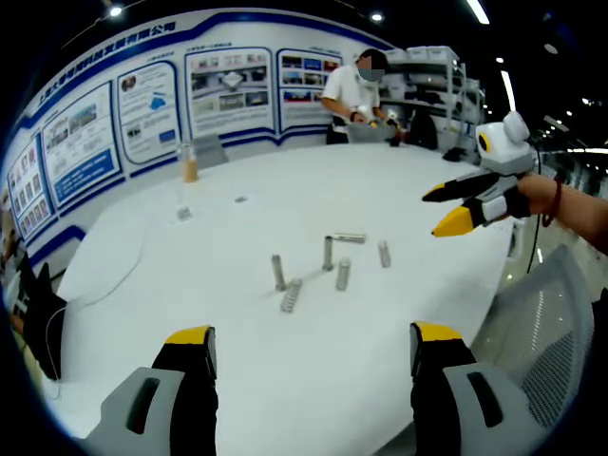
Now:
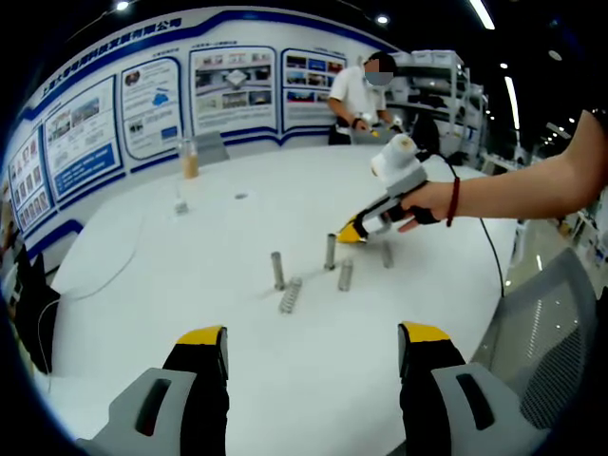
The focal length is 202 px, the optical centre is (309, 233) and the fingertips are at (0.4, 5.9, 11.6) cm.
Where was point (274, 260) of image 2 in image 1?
[274, 263]
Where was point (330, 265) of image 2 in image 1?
[328, 266]
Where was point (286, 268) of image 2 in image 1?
[286, 270]
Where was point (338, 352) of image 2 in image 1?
[337, 349]
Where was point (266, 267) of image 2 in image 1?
[267, 269]
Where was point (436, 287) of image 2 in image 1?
[433, 284]
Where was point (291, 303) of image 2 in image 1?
[292, 303]
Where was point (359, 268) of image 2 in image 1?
[356, 268]
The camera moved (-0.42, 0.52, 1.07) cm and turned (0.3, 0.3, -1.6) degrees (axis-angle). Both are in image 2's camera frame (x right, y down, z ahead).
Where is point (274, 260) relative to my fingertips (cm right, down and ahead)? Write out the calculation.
Same point in image 1: (274, 263)
Lens distortion: small
Corrected for the turn = (274, 263) rotated by (-0.3, -0.3, 1.6) degrees = (272, 263)
Shift in y = 263 - 260 = 3 px, too small to triangulate
Estimated depth ≈ 23.8 cm
Right of the camera = (x - centre x) * depth / focal length = (274 - 309) * 23.8 / 202 = -4.1 cm
Down from the camera = (y - centre y) * depth / focal length = (260 - 233) * 23.8 / 202 = 3.2 cm
From the fingertips = (right, down, depth) - fingertips = (-4.1, 3.2, 23.8) - (0.4, 5.9, 11.6) = (-4.5, -2.7, 12.2) cm
Is that point where the fingertips would close? no
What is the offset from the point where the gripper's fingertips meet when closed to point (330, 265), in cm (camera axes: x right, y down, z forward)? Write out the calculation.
Same point in image 1: (328, 266)
Lens distortion: small
Corrected for the turn = (328, 266) rotated by (-0.3, -0.3, 1.6) degrees = (326, 268)
Shift in x = 326 - 330 = -4 px, too small to triangulate
Estimated depth ≈ 29.5 cm
Right of the camera = (x - centre x) * depth / focal length = (330 - 309) * 29.5 / 202 = 3.1 cm
Down from the camera = (y - centre y) * depth / focal length = (265 - 233) * 29.5 / 202 = 4.7 cm
From the fingertips = (right, down, depth) - fingertips = (3.1, 4.7, 29.5) - (0.4, 5.9, 11.6) = (2.7, -1.2, 17.9) cm
Is that point where the fingertips would close? no
